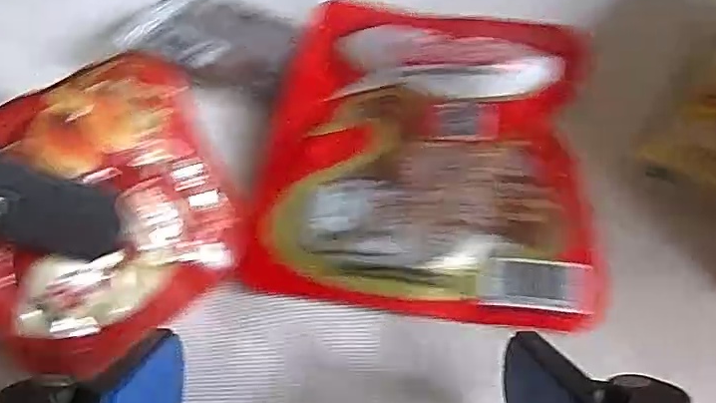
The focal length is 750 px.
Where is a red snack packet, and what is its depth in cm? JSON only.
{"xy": [418, 185], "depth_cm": 20.6}
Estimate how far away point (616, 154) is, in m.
0.241
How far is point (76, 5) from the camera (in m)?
0.305
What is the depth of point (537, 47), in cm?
24.2
